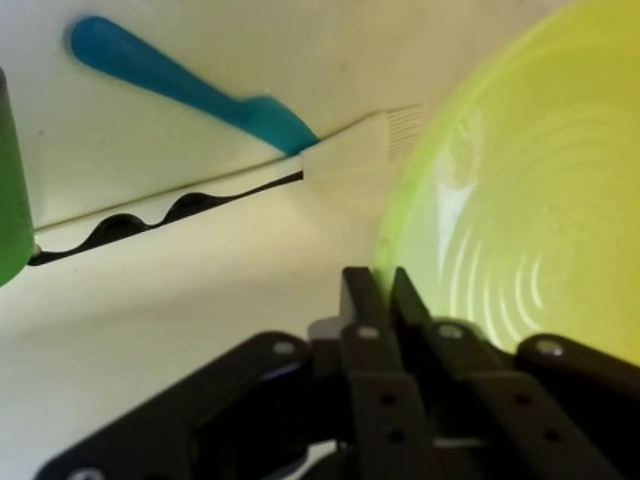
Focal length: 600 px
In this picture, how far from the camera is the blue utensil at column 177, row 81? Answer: ~11.7 inches
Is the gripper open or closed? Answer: Nearly or fully closed
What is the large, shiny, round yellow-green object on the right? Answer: It is a bowl.
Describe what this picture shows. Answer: A black robot gripper is at the rim of a yellow-green bowl on a pale surface, with a blue utensil, a white and black brush-like tool and part of a green object nearby.
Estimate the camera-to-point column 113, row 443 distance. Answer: ~3.5 inches
